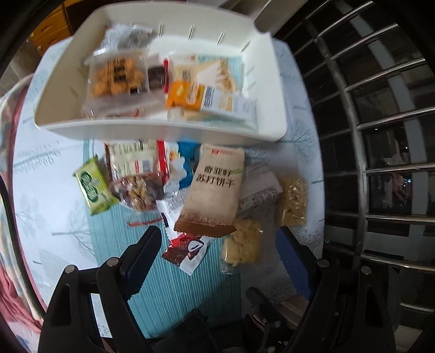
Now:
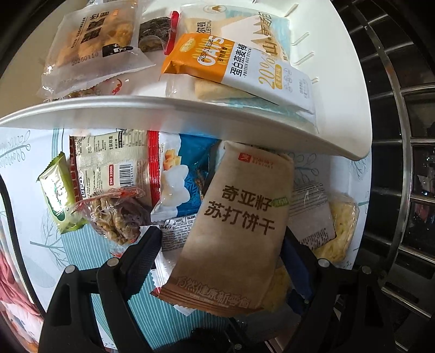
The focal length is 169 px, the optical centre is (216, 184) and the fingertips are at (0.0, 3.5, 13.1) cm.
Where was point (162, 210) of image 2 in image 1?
[171, 184]
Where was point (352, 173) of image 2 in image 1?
[300, 159]
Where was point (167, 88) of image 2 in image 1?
[168, 114]
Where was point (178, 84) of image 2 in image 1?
[174, 112]
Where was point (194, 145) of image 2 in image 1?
[186, 148]
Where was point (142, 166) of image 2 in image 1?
[156, 161]
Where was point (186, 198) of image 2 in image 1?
[184, 175]
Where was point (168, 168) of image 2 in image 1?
[172, 159]
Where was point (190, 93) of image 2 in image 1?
[181, 117]
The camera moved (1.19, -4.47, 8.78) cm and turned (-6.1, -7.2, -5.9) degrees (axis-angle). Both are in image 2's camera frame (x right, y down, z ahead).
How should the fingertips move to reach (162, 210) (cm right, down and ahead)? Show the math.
Match in image 1: (171, 184)
Lens distortion: small
With the camera's turn undone = (171, 184) rotated by (6.1, 7.2, 5.9) degrees = (194, 163)
Shift in y = 163 - 210 = -47 px
Pixels from centre = 163 - 184 = -21 px
Depth = (focal length * move down - pixels from centre * move ahead) / shift = (169 * (-4.47) - (-21) * 8.78) / (-47) = (-755.43 - (-184.38)) / (-47) = -571.05 / (-47) = 12.1 cm
Right of the camera ~ -4.0 cm
Down from the camera ~ 2.0 cm
Offset = (right, down, depth) - fingertips = (-4.0, 2.0, 12.1) - (0.0, 3.5, 13.1) = (-4.0, -1.5, -1.0) cm
Between the fingers? maybe
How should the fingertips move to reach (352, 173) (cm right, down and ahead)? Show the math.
Match in image 1: (300, 159)
Lens distortion: large, but it mostly cancels out here
With the camera's turn undone = (300, 159) rotated by (6.1, 7.2, 5.9) degrees = (334, 148)
Shift in y = 148 - 173 = -25 px
Pixels from centre = 148 - 184 = -36 px
Depth = (focal length * move down - pixels from centre * move ahead) / shift = (169 * (-4.47) - (-36) * 8.78) / (-25) = (-755.43 - (-316.08)) / (-25) = -439.35 / (-25) = 17.6 cm
Right of the camera ~ 18.9 cm
Down from the camera ~ -1.4 cm
Offset = (right, down, depth) - fingertips = (18.9, -1.4, 17.6) - (0.0, 3.5, 13.1) = (18.9, -4.9, 4.5) cm
Between the fingers? no
